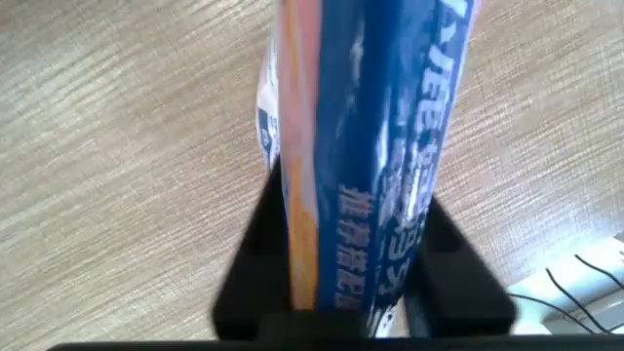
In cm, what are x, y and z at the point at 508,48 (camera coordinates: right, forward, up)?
(11.3, 18.2, 7.2)

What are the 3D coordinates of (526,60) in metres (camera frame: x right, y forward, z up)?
(0.126, 0.186, 0.067)

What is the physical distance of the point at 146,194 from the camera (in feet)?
0.593

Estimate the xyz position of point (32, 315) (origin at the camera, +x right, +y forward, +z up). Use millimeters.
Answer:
(-173, 194, -88)

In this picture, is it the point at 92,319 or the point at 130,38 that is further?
the point at 92,319

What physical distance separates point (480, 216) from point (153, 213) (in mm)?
208

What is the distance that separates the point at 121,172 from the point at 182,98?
5.4 cm

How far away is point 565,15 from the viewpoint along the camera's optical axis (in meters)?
0.181

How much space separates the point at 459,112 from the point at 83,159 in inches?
8.47

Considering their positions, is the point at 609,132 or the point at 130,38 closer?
the point at 130,38

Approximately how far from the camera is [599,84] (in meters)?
0.196

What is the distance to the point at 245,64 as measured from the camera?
16.7cm

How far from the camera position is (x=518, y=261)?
0.228 meters

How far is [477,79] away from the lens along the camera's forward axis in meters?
0.185

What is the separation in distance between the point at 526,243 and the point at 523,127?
0.085m

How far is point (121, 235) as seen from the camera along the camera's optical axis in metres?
0.186

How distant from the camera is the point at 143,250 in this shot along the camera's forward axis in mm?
191

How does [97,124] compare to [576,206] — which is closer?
[97,124]

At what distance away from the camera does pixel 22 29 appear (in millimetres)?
149

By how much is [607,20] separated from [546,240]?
142mm

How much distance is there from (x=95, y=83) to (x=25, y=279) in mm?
127
